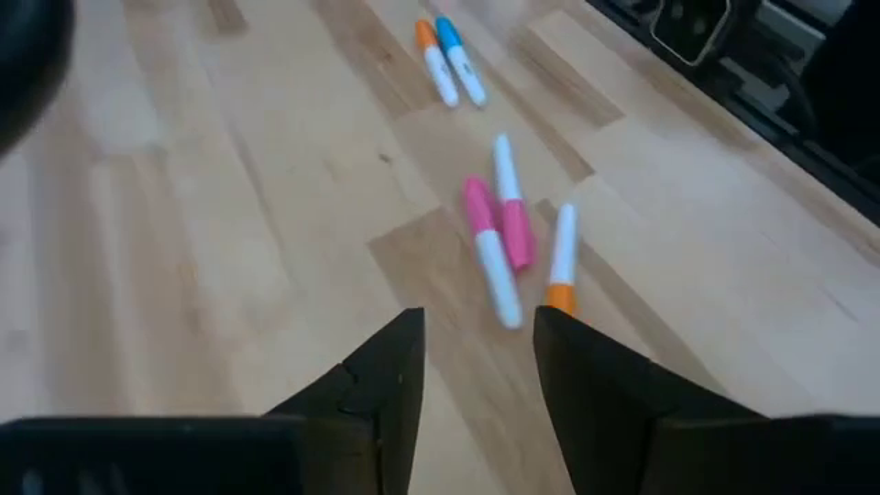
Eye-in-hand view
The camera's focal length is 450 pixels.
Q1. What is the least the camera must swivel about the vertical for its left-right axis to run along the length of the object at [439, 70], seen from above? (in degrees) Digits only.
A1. 76

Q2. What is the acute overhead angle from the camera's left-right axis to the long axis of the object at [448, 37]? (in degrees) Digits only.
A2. 73

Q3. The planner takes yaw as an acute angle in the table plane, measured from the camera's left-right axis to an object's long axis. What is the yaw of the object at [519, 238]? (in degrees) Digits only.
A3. 82

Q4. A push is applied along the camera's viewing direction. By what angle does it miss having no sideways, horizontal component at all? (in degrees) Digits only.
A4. 30

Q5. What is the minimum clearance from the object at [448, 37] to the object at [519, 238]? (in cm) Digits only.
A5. 3.5

